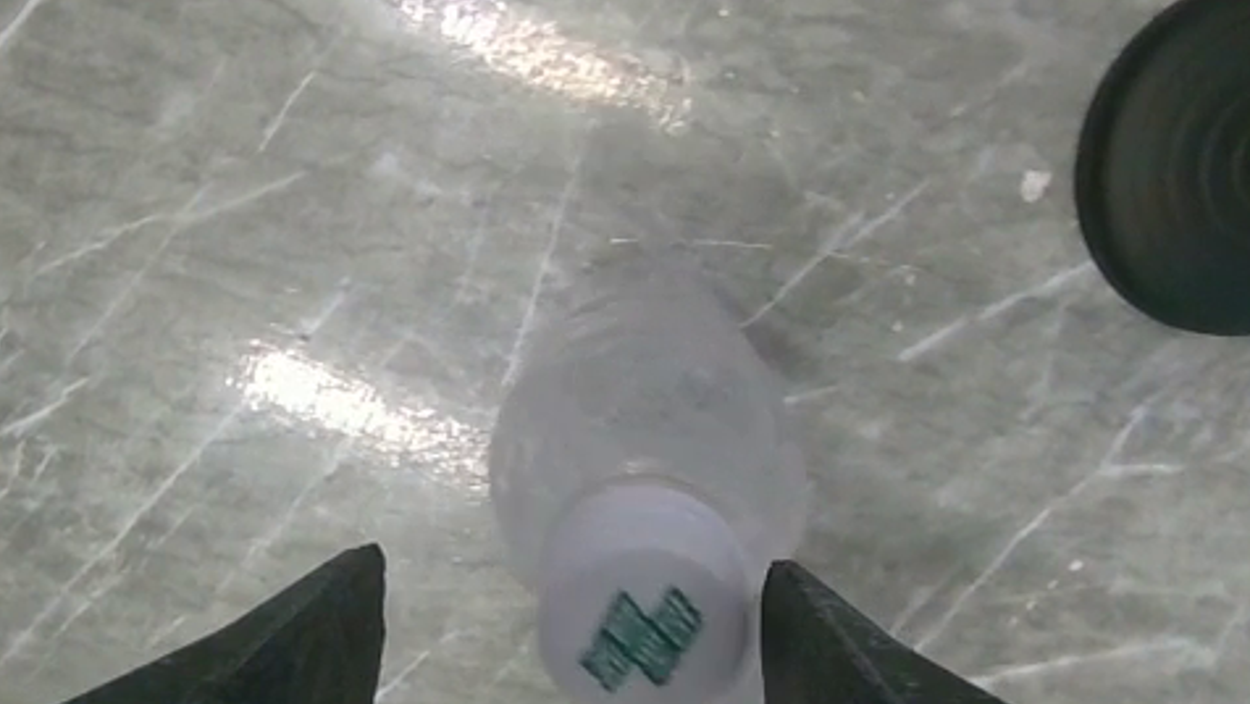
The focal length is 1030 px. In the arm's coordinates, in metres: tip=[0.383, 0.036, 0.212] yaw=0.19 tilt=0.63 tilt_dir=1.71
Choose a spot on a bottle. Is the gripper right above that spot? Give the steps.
Bottle: pixel (649, 489)
Going straight down, the gripper lands at: (572, 572)
Gap right in the picture ~ 0.012 m
Gap up in the picture ~ 0.013 m
Picture right, in the arm's axes = (cos(yaw), sin(yaw)) = (cos(0.19), sin(0.19)) = (0.982, 0.189)
Picture up, in the arm's axes = (-sin(yaw), cos(yaw)) = (-0.189, 0.982)
Move = gap right * picture right + gap up * picture up = 0.012 * (0.982, 0.189) + 0.013 * (-0.189, 0.982) = (0.009, 0.015) m
Target = tip + move = (0.383, 0.036) + (0.009, 0.015) = (0.392, 0.051) m
Distance to move = sqrt(0.009**2 + 0.015**2) = 0.017 m
Lined up (within 0.02 m)? 0.017 < 0.02, so yes
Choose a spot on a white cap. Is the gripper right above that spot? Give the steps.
White cap: pixel (644, 629)
Going straight down, the gripper lands at: (572, 572)
Gap right in the picture ~ 0.011 m
Gap up in the picture ~ -0.003 m
Picture right, in the arm's axes = (cos(yaw), sin(yaw)) = (cos(0.19), sin(0.19)) = (0.982, 0.189)
Picture up, in the arm's axes = (-sin(yaw), cos(yaw)) = (-0.189, 0.982)
Move = gap right * picture right + gap up * picture up = 0.011 * (0.982, 0.189) + (-0.003) * (-0.189, 0.982) = (0.011, -0.001) m
Target = tip + move = (0.383, 0.036) + (0.011, -0.001) = (0.394, 0.035) m
Distance to move = sqrt(0.011**2 + (-0.001)**2) = 0.011 m
Lined up (within 0.02 m)? 0.011 < 0.02, so yes
